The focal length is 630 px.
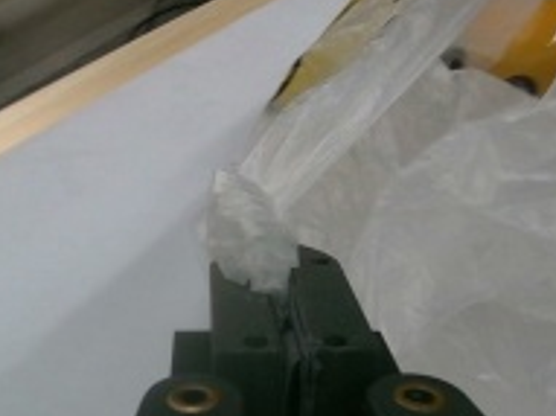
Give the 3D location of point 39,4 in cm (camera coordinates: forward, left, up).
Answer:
(207.7, 79.5, 67.6)

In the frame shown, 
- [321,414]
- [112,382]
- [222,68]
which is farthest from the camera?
[222,68]

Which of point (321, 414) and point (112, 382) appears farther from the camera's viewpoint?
point (112, 382)

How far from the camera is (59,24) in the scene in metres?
1.984

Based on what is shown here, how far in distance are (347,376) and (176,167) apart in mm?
296

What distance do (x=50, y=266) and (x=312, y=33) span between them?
27.2cm

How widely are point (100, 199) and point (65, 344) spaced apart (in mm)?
96

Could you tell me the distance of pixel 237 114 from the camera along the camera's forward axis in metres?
0.404

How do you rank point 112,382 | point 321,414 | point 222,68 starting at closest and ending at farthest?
point 321,414 < point 112,382 < point 222,68

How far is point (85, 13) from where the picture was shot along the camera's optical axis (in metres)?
2.041

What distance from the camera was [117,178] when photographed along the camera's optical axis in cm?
35.5

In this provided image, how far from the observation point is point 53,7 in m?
2.068

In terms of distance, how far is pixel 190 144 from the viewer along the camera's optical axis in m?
0.379

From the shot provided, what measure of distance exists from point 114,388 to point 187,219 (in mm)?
104

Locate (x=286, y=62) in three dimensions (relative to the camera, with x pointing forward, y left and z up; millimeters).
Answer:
(448, -5, 100)

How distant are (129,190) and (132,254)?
4.9 cm

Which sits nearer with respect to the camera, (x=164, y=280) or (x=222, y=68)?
(x=164, y=280)

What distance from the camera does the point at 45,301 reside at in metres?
0.288

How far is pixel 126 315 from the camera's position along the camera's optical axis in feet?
0.931

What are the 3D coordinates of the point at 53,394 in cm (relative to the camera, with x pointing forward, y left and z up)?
(25.2, 9.4, -7.8)

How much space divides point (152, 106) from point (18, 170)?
3.79 inches

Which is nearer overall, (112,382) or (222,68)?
(112,382)

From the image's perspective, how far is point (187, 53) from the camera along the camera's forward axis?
459 mm
